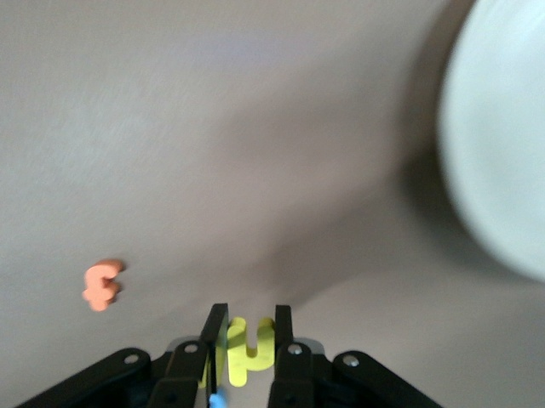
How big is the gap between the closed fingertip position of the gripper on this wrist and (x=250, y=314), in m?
0.047

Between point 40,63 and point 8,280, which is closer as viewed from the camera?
point 40,63

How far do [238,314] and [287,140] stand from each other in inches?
4.45

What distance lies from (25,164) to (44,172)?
1.1cm

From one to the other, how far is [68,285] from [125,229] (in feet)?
0.173

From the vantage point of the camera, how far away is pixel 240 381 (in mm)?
165

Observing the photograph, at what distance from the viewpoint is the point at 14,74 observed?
16.9 centimetres

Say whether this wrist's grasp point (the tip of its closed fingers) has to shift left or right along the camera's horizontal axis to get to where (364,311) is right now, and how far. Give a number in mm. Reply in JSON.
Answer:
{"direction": "right", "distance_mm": 69}

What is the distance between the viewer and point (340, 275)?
20.4cm

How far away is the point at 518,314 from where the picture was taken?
0.214 metres

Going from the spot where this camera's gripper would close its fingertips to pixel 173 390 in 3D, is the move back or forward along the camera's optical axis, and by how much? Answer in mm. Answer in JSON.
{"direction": "back", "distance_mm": 76}

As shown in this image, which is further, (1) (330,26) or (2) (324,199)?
(2) (324,199)

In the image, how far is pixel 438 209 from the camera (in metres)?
0.194

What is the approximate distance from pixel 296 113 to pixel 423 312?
0.493 ft

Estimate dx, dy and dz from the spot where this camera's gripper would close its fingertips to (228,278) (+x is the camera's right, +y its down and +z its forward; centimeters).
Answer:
(-1.7, -1.5, 3.8)

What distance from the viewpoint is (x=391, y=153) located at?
0.184 m

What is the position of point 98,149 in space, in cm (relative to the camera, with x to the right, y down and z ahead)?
(-9.7, -3.1, 18.0)

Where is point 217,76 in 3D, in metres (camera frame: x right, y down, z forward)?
(-0.030, -0.067, 0.172)

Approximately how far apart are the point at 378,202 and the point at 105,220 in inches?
6.27

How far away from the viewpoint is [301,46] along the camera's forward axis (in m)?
0.169

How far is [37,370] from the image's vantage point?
0.215m

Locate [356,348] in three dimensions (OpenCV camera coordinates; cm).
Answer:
(5.4, 9.6, 21.8)

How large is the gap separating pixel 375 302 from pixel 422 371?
2.64 inches

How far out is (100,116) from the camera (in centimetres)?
17.5

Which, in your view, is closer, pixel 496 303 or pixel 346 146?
pixel 346 146
